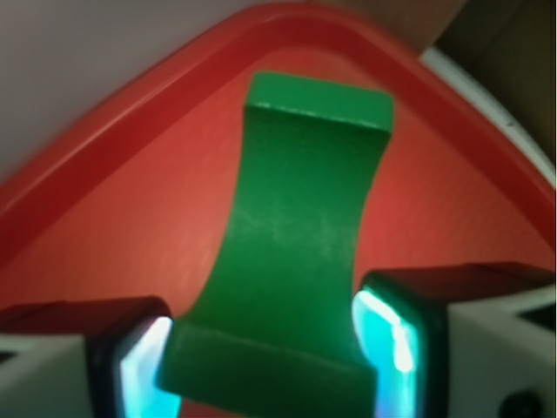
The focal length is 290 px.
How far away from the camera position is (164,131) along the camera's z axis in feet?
0.410

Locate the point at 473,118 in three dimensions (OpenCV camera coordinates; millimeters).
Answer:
(106, -48, 137)

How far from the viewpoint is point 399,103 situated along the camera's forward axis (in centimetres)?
15.0

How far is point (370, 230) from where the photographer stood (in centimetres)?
12.9

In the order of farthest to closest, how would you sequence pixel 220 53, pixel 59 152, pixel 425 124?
pixel 425 124 > pixel 220 53 > pixel 59 152

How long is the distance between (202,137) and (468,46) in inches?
7.15

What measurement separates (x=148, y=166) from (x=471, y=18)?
8.23 inches

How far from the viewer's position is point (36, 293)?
0.332 ft

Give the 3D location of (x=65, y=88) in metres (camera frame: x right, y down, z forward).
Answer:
(-0.074, -0.046, 0.100)

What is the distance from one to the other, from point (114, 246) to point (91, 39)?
7.6 centimetres

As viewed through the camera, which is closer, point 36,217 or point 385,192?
point 36,217

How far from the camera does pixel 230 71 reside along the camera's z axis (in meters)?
0.134

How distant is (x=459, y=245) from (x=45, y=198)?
0.592 ft

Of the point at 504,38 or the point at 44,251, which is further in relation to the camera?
the point at 504,38

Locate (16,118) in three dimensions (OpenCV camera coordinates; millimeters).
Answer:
(-91, -34, 96)

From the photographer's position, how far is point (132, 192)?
0.117m

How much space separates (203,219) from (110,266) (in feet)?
0.131

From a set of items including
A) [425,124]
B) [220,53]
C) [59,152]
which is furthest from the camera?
[425,124]

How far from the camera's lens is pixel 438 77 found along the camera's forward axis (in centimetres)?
14.0

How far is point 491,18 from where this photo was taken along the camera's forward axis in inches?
6.03

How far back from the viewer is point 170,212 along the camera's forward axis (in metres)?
0.117

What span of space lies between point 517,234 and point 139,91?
0.641ft

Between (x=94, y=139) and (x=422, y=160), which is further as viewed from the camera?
(x=422, y=160)
